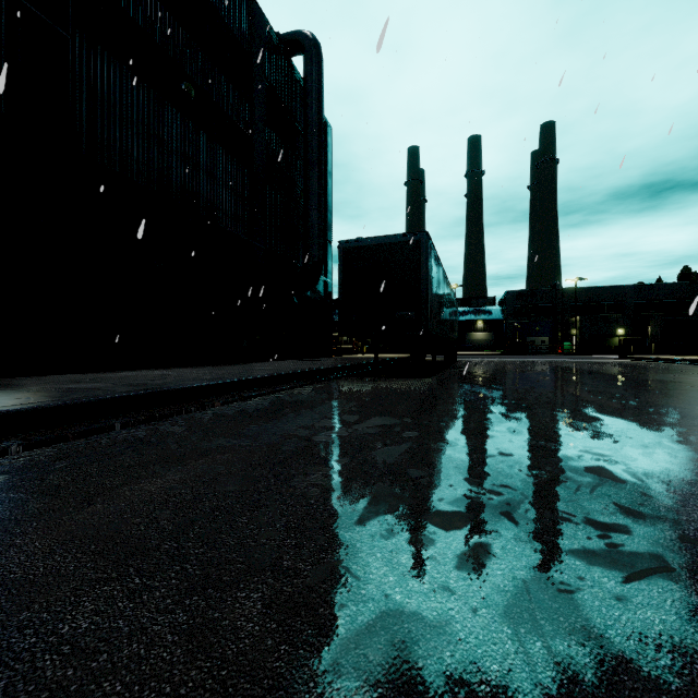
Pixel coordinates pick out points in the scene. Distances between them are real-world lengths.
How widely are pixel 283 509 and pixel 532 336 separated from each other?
61.2 meters

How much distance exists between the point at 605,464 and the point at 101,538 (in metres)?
3.04

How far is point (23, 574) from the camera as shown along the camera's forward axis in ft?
4.14

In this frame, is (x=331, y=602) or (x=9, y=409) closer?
(x=331, y=602)

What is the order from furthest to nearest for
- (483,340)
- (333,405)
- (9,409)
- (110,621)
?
(483,340) > (333,405) > (9,409) > (110,621)

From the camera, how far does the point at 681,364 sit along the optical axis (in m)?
18.0

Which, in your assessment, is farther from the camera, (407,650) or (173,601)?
(173,601)

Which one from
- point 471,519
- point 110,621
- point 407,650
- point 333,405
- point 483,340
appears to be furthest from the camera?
point 483,340

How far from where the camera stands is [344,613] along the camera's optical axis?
108 centimetres

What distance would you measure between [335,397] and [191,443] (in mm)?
3061

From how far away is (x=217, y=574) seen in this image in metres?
1.26

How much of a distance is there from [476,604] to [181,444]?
2.62 m

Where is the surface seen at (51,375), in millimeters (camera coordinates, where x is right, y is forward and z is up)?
(-6104, 7168, -549)

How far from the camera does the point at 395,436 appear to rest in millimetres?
3240

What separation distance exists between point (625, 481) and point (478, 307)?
230 ft

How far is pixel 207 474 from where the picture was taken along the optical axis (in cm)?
226

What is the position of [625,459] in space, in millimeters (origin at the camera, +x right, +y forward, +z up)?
(2035, 2568, -815)

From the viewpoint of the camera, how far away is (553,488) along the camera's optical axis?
80.5 inches

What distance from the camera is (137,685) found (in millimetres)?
845

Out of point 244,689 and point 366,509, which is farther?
point 366,509

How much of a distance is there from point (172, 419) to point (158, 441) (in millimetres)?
1022

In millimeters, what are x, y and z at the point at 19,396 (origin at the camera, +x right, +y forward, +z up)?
(-3814, 4035, -549)

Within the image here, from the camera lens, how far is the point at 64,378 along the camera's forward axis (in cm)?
639
